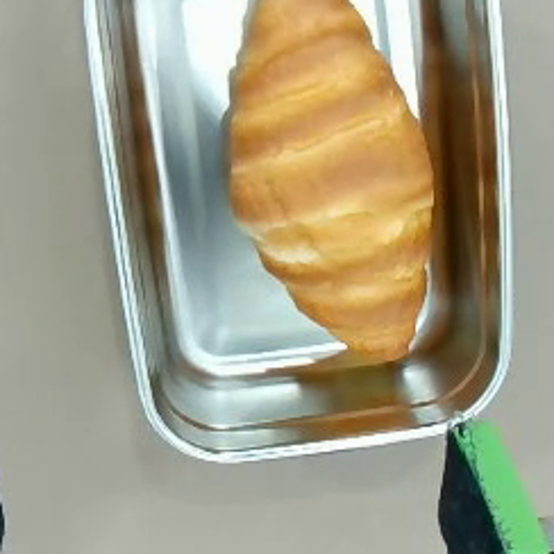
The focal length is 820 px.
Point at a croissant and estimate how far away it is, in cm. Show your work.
Position in the image: (332, 175)
Edges: (230, 161), (430, 161)
Apparent size = 430 - 230 = 200 px
Physical size ≈ 6.7 cm
Distance = focal length × physical size / apparent size = 820 × 6.7 / 200 = 27.5 cm
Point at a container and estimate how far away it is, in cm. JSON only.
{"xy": [241, 378], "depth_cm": 32.3}
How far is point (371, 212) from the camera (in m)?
0.261
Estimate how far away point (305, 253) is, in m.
0.272
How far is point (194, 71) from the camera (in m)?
0.294
